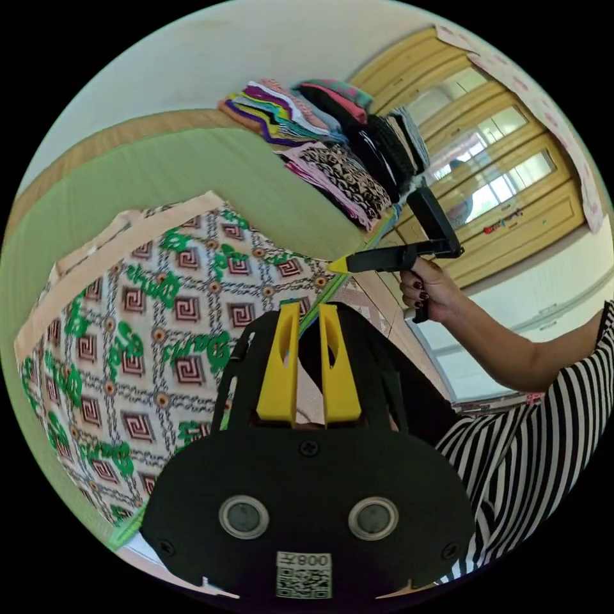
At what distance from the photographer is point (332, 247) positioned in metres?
0.78
